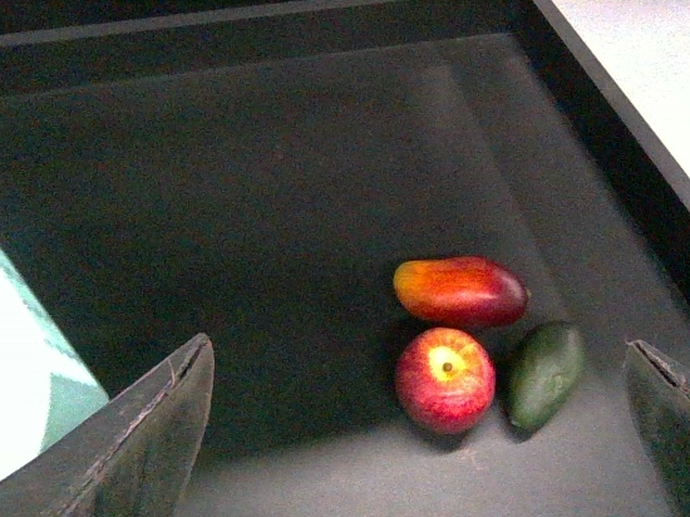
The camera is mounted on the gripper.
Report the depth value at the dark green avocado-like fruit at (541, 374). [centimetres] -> around 40.6cm
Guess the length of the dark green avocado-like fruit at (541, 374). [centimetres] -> around 9.8cm
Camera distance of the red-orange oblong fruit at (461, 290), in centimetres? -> around 45.3cm
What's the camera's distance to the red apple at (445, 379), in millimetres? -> around 387mm
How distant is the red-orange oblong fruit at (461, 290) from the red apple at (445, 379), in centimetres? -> around 9.4cm
